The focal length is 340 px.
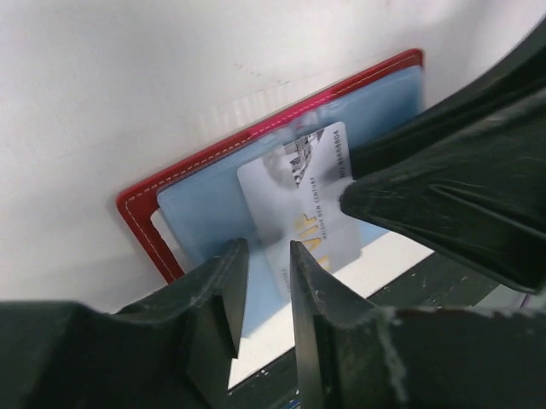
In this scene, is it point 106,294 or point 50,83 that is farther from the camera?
point 106,294

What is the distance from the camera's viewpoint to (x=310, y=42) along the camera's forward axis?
0.439 feet

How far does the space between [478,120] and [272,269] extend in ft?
0.364

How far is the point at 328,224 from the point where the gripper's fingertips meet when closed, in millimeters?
42

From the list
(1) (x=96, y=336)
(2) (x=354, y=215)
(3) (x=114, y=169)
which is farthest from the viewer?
(2) (x=354, y=215)

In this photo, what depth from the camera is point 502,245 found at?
12.9 cm

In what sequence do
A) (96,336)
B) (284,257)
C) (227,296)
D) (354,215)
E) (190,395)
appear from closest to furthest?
(96,336) → (190,395) → (227,296) → (354,215) → (284,257)

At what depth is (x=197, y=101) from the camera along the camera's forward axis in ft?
0.395

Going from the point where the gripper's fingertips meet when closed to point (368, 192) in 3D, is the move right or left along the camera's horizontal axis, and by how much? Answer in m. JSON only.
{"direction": "right", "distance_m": 0.042}

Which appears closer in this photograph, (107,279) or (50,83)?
(50,83)

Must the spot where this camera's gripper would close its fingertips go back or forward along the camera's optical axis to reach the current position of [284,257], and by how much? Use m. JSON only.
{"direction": "forward", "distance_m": 0.022}

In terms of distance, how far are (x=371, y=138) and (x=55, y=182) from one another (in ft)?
0.449

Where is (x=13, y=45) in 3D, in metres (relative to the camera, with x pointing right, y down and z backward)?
(-0.070, -0.043, -0.088)

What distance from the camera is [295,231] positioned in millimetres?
167

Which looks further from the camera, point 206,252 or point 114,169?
point 206,252

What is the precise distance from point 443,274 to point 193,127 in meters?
0.270

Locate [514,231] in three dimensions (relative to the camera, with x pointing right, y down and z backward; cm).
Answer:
(9.0, 0.9, -12.5)

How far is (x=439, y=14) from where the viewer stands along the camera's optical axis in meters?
0.164

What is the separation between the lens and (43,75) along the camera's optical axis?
0.094 meters

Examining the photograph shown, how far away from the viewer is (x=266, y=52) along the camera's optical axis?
126 millimetres

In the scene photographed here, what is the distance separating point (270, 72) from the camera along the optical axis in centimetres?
13.0

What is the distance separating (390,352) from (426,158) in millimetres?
109

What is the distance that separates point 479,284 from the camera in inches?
14.14

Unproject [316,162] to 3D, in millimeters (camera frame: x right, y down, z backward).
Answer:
(19, -21, -156)

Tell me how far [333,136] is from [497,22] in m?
0.130

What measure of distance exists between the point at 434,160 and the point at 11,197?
0.469ft

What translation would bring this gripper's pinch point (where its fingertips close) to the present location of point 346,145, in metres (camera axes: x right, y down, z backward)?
(0.038, -0.046, -0.012)
